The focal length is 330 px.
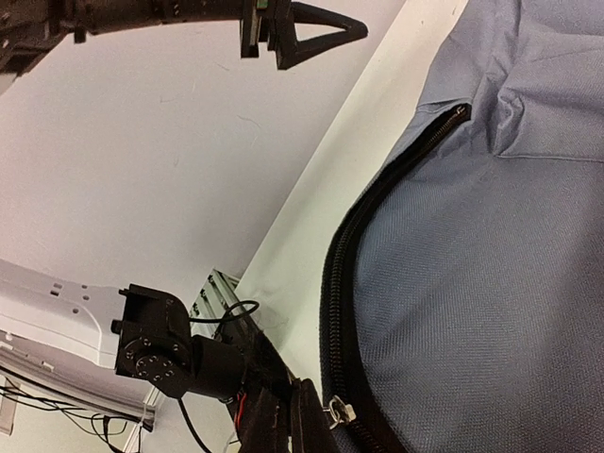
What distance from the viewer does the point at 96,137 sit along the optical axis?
14.76 inches

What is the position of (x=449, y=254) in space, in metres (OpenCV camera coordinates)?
(0.110, 0.019, 0.213)

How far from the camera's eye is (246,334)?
36.3cm

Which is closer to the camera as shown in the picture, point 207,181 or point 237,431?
point 237,431

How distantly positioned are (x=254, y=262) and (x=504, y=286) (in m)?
0.360

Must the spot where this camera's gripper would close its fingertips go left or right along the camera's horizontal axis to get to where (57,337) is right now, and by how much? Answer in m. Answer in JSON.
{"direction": "left", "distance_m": 0.213}

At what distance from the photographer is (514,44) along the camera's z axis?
202 mm

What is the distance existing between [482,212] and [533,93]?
0.101 metres

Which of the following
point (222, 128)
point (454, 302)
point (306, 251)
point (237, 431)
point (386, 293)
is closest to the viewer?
point (454, 302)

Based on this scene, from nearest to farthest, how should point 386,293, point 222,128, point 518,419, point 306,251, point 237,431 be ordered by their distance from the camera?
point 518,419 < point 386,293 < point 237,431 < point 306,251 < point 222,128

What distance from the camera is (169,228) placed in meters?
0.452

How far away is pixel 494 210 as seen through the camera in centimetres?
19.6

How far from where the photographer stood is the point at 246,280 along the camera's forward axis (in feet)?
1.532

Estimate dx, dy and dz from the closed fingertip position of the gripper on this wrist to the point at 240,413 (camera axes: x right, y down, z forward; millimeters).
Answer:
(-58, 139, 197)

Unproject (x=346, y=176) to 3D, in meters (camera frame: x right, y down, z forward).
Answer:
(0.062, -0.061, 0.387)

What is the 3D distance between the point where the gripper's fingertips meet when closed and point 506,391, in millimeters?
125

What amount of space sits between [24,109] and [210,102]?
0.904ft

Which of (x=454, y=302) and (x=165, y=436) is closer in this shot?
(x=454, y=302)

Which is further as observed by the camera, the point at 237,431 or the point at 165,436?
the point at 165,436

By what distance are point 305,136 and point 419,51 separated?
0.220m

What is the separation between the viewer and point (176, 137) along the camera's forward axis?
42.3cm

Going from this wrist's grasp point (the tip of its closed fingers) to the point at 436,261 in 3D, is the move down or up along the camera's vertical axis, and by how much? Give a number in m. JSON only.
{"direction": "up", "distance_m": 0.026}

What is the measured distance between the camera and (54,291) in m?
0.229

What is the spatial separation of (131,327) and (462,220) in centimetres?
27.6

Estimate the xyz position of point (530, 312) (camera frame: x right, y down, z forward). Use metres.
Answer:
(0.134, 0.049, 0.148)

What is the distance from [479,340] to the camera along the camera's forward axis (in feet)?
0.541

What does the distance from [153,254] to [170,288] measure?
62mm
